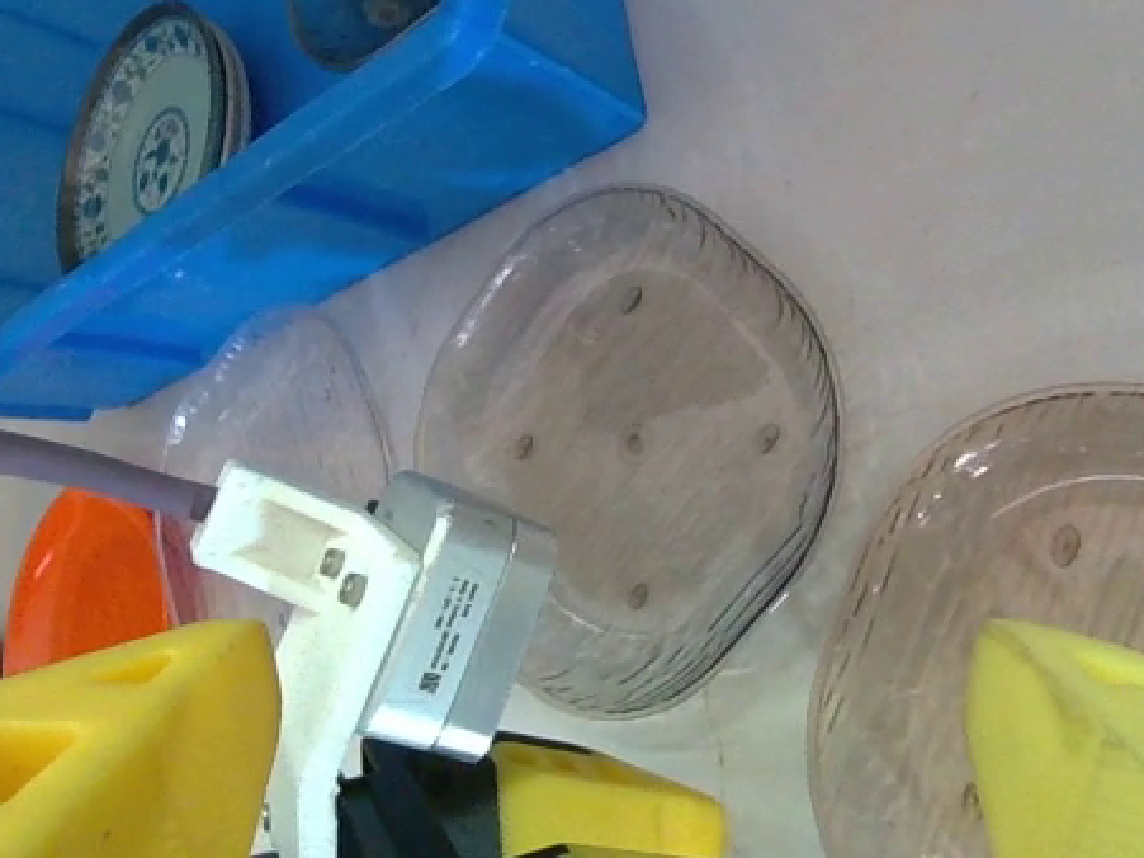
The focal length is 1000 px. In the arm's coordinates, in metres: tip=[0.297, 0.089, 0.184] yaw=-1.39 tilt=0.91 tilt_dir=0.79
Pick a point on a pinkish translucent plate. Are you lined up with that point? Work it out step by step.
Pinkish translucent plate: at (1122, 567)
Spot straight below the gripper: (1064, 607)
Error right in the picture ≈ 0.014 m
Error up in the picture ≈ 0.009 m
Picture right, in the arm's axes = (cos(yaw), sin(yaw)) = (cos(-1.39), sin(-1.39)) = (0.180, -0.984)
Picture up, in the arm's axes = (-sin(yaw), cos(yaw)) = (0.984, 0.180)
Move = error right × picture right + error up × picture up = 0.014 × (0.180, -0.984) + 0.009 × (0.984, 0.180) = (0.011, -0.012) m
Target = tip + move = (0.297, 0.089) + (0.011, -0.012) = (0.308, 0.077) m
Length of the move = √(0.011² + (-0.012)²) = 0.016 m
Lined up (within 0.02 m)? 0.016 < 0.02, so yes
